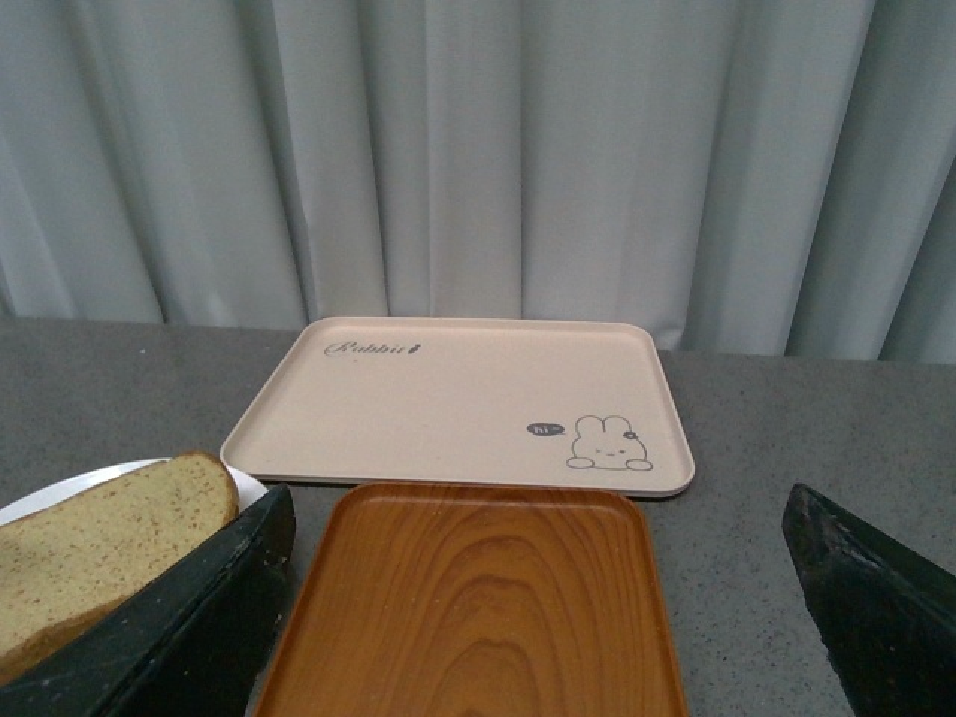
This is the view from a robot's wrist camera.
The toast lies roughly 0.321 meters from the fingertips.
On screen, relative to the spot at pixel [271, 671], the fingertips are higher.
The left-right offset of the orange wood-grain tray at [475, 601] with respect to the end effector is 0.011 meters left.
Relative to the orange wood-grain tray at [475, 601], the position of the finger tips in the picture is higher.
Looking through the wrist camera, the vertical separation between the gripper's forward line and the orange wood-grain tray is 0.241 meters down.
